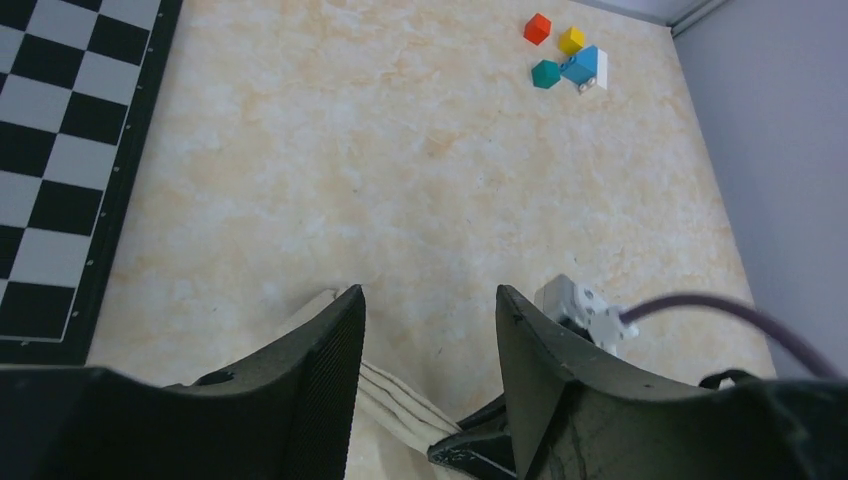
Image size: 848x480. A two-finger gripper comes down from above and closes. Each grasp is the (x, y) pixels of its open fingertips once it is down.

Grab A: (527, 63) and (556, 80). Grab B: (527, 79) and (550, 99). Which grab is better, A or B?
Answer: A

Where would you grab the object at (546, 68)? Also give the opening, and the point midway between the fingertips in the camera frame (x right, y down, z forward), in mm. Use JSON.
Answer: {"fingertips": [[529, 51], [555, 103]], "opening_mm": 78, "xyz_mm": [150, -219, 579]}

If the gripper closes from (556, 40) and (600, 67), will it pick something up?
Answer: No

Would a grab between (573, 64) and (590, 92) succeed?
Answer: No

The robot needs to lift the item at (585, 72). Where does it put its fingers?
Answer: [[567, 53], [596, 103]]

